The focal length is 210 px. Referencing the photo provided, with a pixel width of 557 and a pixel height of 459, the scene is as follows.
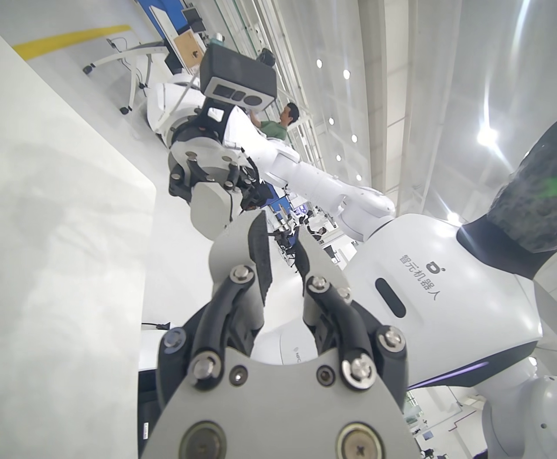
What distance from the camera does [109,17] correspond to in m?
2.410

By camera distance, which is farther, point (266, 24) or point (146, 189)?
point (266, 24)

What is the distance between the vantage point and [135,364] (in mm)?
304

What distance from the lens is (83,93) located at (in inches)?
56.14

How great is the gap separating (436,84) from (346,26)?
209.7 centimetres

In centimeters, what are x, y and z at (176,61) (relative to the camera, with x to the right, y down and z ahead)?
(-93.1, -147.7, 172.7)

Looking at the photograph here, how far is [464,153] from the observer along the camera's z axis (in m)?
3.342

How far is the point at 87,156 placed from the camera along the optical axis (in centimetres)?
40.9

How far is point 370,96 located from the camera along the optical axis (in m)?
4.487

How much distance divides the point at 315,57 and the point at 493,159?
4.276m

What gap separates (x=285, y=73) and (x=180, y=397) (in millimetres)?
6424

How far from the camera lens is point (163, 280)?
1.394 metres

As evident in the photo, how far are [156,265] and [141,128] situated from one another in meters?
1.492

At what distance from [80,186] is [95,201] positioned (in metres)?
0.035

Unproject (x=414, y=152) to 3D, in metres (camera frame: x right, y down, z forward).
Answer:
(2.848, -1.675, 4.410)

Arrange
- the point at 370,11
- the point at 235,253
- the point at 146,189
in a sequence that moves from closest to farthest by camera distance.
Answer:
the point at 235,253 → the point at 146,189 → the point at 370,11

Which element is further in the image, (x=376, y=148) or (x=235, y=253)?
(x=376, y=148)

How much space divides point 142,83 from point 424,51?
13.806 feet

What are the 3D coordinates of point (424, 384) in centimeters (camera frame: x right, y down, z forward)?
(21.2, 23.4, 29.5)

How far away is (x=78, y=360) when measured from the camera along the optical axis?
23.9 cm

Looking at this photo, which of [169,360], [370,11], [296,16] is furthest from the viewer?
[296,16]

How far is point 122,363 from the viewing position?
287 mm

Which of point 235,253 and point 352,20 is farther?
point 352,20
